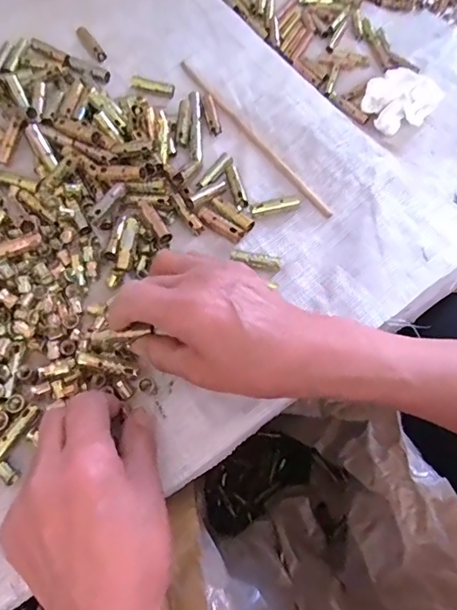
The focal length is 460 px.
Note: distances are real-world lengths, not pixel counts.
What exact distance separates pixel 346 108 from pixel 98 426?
381mm

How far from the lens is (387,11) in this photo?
49.4cm

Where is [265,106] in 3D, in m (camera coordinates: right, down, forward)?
(0.035, -0.184, 0.425)

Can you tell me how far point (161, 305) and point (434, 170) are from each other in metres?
0.320

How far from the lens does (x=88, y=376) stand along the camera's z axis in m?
0.309

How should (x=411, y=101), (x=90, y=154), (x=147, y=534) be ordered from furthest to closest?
(x=411, y=101), (x=90, y=154), (x=147, y=534)

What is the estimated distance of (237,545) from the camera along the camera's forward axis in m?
0.480

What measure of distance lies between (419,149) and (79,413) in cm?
38.6

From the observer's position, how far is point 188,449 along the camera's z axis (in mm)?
293

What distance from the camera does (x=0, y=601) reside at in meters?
0.256

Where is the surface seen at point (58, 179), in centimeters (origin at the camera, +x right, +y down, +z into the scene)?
(-13.7, -10.2, 37.0)

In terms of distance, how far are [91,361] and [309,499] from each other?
1.199ft

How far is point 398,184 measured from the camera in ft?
1.253

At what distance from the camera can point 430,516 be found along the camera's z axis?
0.340 metres

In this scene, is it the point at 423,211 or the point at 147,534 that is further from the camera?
the point at 423,211

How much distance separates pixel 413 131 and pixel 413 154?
0.022m

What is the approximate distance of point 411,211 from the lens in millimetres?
371

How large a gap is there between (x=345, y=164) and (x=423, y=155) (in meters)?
0.102

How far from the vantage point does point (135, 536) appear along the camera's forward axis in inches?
8.94

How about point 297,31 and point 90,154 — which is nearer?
point 90,154

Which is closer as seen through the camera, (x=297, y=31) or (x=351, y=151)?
(x=351, y=151)

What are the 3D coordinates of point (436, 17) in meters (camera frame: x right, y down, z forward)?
(0.225, -0.310, 0.494)

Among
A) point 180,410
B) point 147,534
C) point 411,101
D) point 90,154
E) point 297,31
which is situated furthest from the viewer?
point 297,31
